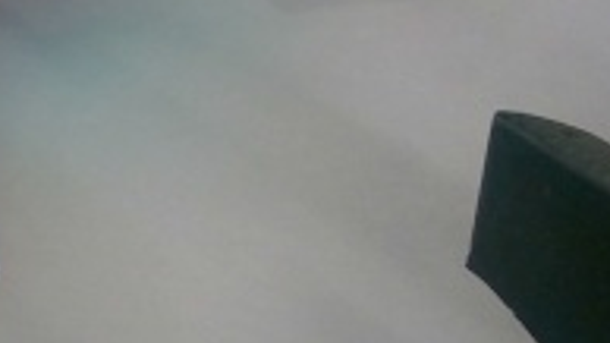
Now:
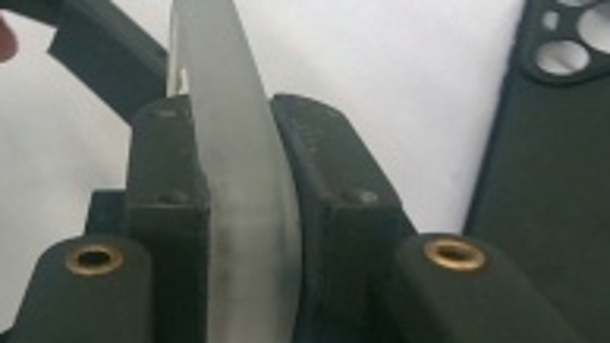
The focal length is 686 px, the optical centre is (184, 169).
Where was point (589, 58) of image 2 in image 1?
out of view
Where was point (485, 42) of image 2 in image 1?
out of view
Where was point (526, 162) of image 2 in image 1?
out of view
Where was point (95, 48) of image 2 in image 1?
out of view
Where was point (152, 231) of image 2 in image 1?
on the gripper
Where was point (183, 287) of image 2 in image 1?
on the gripper
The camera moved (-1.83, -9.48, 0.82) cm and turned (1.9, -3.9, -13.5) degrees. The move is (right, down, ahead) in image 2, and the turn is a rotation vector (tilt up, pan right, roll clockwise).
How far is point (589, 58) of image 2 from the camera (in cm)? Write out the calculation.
Same point in image 1: out of view, so can't triangulate
Depth by eye: about 24.7 cm
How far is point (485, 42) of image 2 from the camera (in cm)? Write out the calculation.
Same point in image 1: out of view, so can't triangulate
Depth by eye: about 28.1 cm
